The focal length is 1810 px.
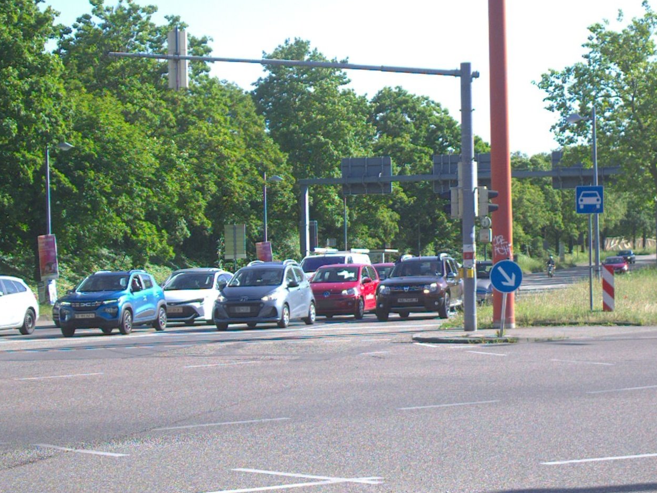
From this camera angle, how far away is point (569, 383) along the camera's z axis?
21137mm

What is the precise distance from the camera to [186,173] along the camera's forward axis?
7332cm

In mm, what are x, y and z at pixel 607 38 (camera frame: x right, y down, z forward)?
(10918, -8075, 71026)

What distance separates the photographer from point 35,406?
18.4m

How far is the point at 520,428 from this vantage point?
1559cm

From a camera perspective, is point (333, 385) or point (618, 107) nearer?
point (333, 385)

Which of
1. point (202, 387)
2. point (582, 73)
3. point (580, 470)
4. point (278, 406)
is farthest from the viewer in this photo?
point (582, 73)

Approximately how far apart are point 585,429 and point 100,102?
56.2 metres

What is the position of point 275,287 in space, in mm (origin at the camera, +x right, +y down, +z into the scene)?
(-1214, 938, 41584)

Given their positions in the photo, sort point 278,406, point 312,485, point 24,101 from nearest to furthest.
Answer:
1. point 312,485
2. point 278,406
3. point 24,101

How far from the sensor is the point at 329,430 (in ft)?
50.7

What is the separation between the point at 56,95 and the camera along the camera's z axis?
60.5m

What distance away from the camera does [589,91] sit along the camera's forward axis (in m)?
73.2

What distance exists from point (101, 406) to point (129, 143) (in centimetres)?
5200

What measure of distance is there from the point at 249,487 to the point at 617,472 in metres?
2.63

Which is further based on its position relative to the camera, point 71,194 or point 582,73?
point 582,73

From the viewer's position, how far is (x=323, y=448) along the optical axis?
14.1 meters

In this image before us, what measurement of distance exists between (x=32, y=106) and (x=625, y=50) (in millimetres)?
25392

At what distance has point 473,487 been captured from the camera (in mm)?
11550

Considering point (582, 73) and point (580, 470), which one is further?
point (582, 73)

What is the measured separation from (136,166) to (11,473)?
61832 millimetres

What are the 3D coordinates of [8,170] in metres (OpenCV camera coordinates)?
(-11.73, -2.78, 66.28)

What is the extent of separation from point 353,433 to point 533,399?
4065 mm
